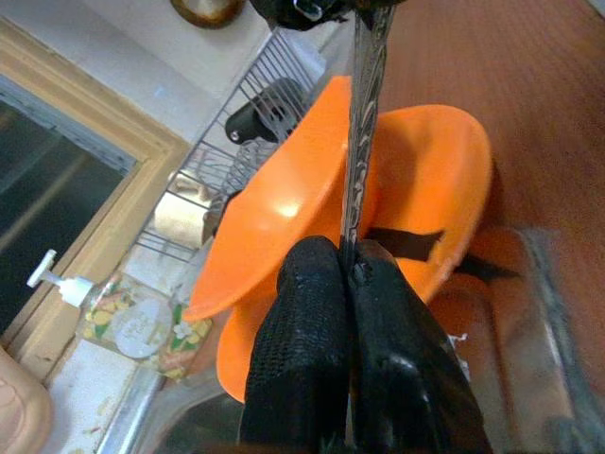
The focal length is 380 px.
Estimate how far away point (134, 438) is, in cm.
41.3
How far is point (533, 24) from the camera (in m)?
0.238
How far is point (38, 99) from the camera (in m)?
0.646
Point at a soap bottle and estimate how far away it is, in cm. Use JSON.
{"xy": [125, 314], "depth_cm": 39.3}
